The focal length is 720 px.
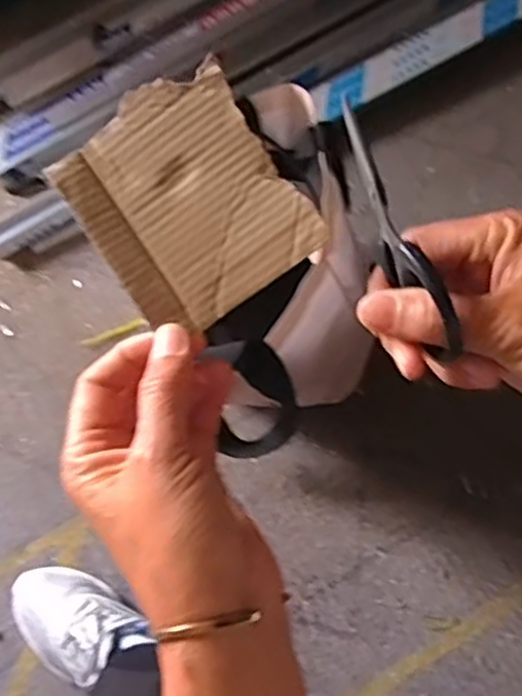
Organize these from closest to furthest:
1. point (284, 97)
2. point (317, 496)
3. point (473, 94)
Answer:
point (284, 97), point (317, 496), point (473, 94)

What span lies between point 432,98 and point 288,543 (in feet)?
2.28

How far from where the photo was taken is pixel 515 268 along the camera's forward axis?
304mm

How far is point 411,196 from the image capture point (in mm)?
1014

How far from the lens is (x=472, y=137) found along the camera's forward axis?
3.493ft

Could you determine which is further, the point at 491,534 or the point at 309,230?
the point at 491,534

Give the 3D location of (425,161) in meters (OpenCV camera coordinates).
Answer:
(0.240, -0.272, 1.052)

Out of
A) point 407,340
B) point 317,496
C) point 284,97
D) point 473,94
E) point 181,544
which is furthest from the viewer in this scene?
point 473,94

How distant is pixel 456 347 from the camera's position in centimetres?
29.9

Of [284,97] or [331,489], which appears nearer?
[284,97]

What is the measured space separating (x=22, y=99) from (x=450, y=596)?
95.8 centimetres

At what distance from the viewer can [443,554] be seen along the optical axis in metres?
0.82

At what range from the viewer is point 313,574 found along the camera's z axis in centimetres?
81.8

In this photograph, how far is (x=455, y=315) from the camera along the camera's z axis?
291 millimetres

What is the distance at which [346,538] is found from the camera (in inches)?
32.95

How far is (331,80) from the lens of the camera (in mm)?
1038

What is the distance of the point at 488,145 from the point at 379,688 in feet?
2.46

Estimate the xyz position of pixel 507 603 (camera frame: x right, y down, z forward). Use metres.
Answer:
(0.272, 0.283, 0.800)

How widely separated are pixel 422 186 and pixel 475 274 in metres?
0.75

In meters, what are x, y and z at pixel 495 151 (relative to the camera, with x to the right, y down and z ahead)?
(0.341, -0.286, 1.052)

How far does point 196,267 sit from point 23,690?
67.4 cm

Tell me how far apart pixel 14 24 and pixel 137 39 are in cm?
31.1
